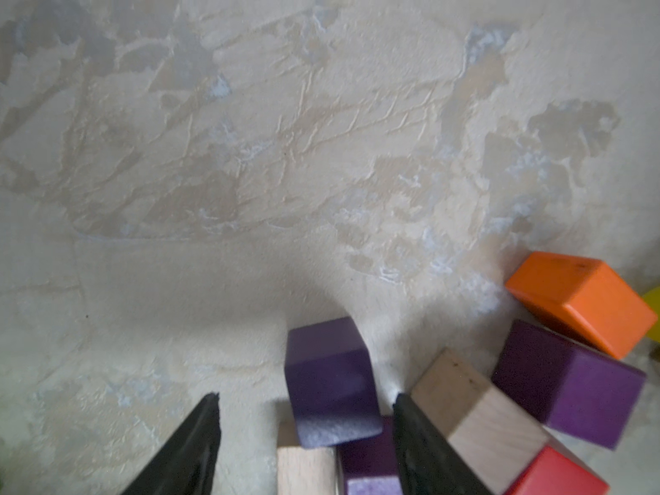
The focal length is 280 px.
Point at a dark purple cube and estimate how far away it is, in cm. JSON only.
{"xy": [370, 475], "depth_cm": 9.9}
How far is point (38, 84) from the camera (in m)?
0.111
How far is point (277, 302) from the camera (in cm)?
12.0
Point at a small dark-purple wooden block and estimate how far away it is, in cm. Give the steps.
Location: (575, 388)
Edge pixels: (547, 426), (582, 345)
Apparent size = √((582 - 547)² + (426 - 345)²) = 88 px
Real size ≈ 2.9 cm
Depth = focal length · real size / apparent size = 280 · 2.9 / 88 = 9.2 cm
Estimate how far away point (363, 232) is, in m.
0.117
